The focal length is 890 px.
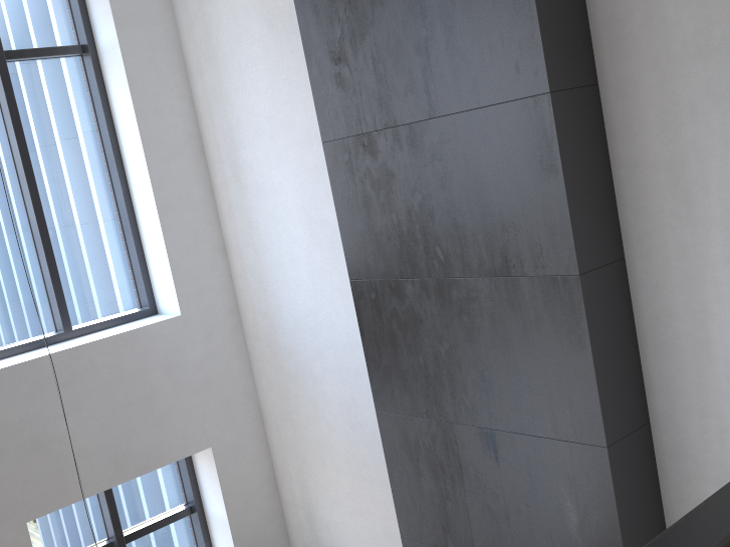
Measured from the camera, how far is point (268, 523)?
6451 millimetres

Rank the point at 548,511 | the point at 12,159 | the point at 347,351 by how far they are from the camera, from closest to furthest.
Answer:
the point at 548,511
the point at 347,351
the point at 12,159

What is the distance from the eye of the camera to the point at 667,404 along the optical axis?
12.4 feet

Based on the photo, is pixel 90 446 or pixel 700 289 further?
pixel 90 446

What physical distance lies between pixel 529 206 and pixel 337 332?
2.09 meters

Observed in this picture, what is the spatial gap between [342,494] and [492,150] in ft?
9.74

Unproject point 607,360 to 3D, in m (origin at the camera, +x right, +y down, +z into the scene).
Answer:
(1.01, 0.36, 3.69)

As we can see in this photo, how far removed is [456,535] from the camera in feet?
15.0

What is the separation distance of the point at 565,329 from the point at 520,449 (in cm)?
69

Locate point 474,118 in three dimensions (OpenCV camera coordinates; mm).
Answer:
(467, -659, 3806)

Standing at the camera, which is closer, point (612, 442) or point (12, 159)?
point (612, 442)

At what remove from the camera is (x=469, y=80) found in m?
3.78

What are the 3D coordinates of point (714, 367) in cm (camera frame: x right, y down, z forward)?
(141, 38, 357)

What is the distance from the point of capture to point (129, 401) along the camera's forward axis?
228 inches

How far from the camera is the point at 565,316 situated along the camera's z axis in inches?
145

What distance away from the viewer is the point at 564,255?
3.61 m

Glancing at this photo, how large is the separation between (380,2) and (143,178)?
2542mm

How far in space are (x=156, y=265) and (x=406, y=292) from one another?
2.40 m

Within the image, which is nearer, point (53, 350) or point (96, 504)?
point (53, 350)

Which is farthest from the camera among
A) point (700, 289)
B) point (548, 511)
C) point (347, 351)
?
point (347, 351)

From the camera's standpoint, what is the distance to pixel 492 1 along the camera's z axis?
359 cm

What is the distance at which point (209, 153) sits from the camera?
6138 mm

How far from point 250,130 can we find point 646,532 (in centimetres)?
337
